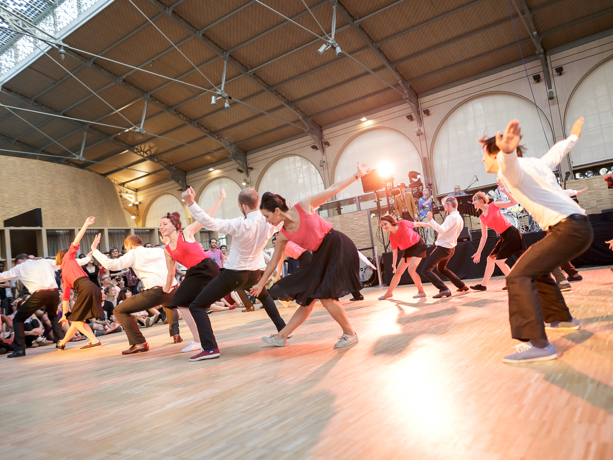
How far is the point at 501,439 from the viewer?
4.50 feet

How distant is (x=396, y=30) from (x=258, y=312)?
33.0 ft

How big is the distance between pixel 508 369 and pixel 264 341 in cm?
227

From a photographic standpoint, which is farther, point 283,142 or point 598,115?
point 283,142

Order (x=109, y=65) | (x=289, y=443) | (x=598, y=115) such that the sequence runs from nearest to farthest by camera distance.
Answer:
(x=289, y=443)
(x=598, y=115)
(x=109, y=65)

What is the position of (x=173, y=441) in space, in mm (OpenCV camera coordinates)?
(-549, 874, 1775)

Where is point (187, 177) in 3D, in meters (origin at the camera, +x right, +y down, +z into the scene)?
(-6.29, -2.78, 22.77)

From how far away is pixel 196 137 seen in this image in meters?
19.4

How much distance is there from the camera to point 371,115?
1694 cm

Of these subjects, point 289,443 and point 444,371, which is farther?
point 444,371

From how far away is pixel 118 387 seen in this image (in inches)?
118

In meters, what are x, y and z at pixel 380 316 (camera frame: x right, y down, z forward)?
(0.86, 1.00, 4.90)

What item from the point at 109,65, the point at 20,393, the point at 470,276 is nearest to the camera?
the point at 20,393

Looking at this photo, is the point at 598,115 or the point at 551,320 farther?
the point at 598,115

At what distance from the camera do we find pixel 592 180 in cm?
1107

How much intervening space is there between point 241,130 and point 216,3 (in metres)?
6.47

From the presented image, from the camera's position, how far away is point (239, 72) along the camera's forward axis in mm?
15252

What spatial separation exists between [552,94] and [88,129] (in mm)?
18617

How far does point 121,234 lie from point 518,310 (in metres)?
18.4

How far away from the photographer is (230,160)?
2084 centimetres

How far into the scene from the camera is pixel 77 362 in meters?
4.71

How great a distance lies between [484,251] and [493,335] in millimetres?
6467

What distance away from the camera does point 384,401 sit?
1935 mm
